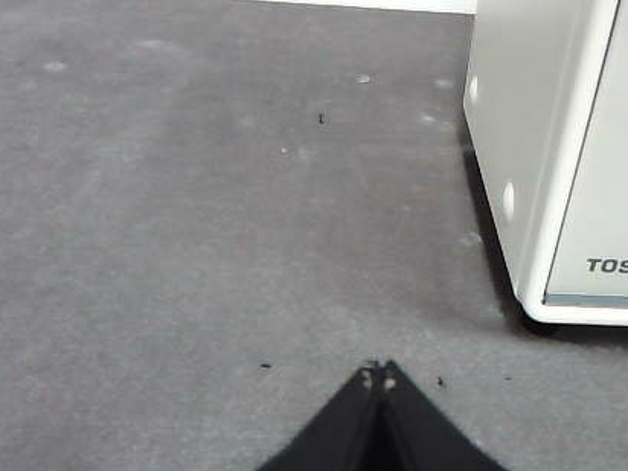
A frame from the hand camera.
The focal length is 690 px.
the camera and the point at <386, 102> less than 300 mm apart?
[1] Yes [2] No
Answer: 2
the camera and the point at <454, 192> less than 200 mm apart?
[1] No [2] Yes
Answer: 1
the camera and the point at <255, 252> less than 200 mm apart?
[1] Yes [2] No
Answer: 2
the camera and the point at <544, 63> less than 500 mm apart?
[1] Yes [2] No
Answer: 1
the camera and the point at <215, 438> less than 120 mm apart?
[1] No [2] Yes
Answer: 1
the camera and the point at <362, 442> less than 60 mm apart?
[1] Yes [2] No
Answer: 2
